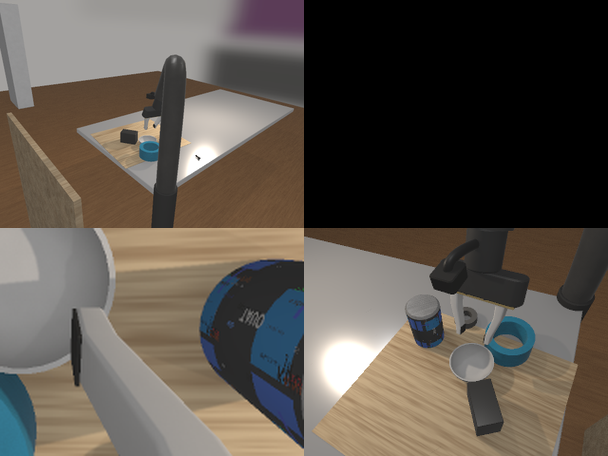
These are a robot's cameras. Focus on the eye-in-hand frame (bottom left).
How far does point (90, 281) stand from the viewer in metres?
0.228

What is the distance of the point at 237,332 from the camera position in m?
0.205

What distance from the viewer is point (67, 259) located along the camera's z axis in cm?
23.0

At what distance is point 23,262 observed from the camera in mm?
226
